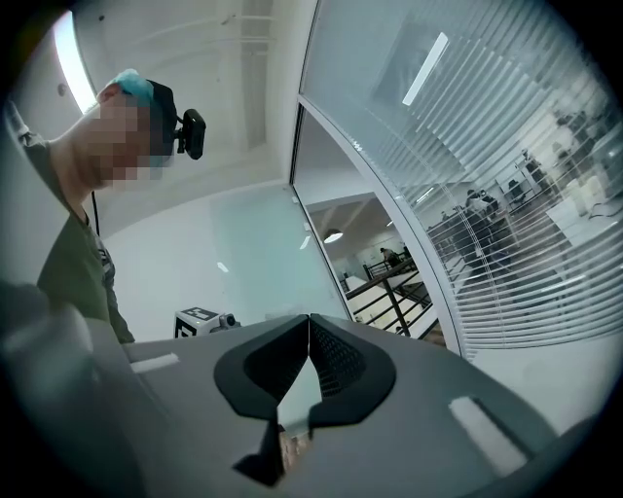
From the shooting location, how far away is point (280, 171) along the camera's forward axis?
168.6 centimetres

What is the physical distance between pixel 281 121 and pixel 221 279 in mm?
1515

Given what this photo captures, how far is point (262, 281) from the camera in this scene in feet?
3.70

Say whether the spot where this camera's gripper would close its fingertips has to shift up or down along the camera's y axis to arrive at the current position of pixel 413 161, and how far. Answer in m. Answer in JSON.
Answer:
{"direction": "up", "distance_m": 0.315}

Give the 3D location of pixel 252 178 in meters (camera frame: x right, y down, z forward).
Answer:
(-0.772, -0.839, 1.703)

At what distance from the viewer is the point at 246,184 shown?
4.956 ft

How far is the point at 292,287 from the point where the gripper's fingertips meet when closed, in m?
1.12

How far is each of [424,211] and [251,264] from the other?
3.895ft

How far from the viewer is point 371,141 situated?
0.49 metres

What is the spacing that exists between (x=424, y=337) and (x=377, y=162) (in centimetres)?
204.4

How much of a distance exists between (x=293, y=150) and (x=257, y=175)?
773 mm

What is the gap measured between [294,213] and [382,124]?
112.9 centimetres

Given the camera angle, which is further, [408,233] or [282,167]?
[282,167]

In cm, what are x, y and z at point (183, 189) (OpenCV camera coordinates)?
(-167.4, -71.1, 146.4)

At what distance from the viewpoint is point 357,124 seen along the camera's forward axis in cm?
50.7

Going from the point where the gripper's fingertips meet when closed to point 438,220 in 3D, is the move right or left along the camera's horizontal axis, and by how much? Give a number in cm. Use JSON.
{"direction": "right", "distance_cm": 39.0}

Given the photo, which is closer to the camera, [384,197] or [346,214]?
[384,197]

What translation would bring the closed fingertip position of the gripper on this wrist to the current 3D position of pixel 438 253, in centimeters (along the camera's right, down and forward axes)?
(41.4, -2.3, 28.6)

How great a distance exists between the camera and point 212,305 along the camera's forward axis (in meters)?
0.97

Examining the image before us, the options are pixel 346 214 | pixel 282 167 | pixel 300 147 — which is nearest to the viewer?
pixel 300 147

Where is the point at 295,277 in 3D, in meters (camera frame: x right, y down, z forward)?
(-0.149, 0.281, 1.206)

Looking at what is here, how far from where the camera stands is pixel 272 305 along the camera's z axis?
1.07 metres

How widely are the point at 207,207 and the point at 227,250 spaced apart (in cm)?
52.9

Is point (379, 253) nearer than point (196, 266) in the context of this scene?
No

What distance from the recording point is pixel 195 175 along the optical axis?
1.55 meters

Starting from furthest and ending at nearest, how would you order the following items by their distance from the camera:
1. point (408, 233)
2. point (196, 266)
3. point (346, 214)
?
point (346, 214), point (196, 266), point (408, 233)

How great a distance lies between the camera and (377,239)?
222.83 inches
